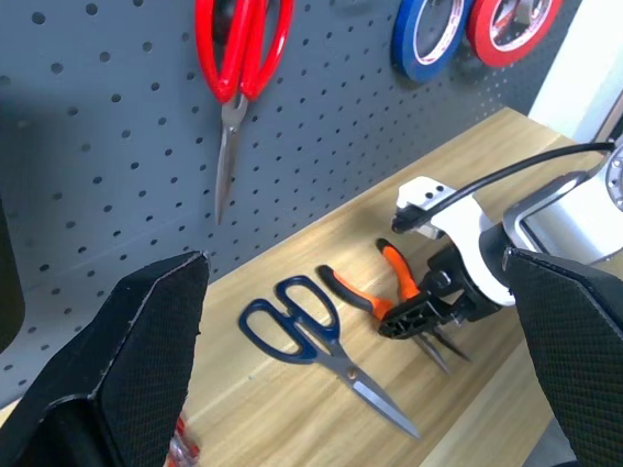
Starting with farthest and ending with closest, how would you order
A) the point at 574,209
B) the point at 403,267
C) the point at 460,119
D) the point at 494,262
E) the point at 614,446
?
the point at 460,119 → the point at 403,267 → the point at 494,262 → the point at 574,209 → the point at 614,446

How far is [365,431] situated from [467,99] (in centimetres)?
45.9

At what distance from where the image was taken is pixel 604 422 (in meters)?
0.068

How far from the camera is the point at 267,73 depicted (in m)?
0.280

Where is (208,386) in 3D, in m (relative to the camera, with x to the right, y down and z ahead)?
(-0.081, 0.120, 0.340)

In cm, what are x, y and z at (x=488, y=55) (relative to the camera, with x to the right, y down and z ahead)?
(20.1, -20.3, 48.0)

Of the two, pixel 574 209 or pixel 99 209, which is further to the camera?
pixel 99 209

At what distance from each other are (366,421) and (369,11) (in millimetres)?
336

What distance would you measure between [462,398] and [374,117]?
0.283 m

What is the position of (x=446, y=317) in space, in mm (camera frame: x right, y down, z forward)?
(107, 66, 342)

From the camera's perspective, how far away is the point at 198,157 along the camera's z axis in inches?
13.13

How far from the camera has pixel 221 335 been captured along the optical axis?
371mm

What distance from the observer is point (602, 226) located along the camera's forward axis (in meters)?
0.248

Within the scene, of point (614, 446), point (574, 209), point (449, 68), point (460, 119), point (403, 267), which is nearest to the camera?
point (614, 446)

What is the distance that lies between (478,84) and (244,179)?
1.243ft

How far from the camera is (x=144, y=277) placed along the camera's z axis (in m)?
0.079

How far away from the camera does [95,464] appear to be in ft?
0.200

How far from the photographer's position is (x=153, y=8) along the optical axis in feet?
0.794

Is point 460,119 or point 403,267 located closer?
point 403,267

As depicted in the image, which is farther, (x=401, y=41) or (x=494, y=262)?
(x=401, y=41)

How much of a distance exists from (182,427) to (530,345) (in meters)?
0.288

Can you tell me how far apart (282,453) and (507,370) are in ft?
0.656

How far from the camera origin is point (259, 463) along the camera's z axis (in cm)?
30.5
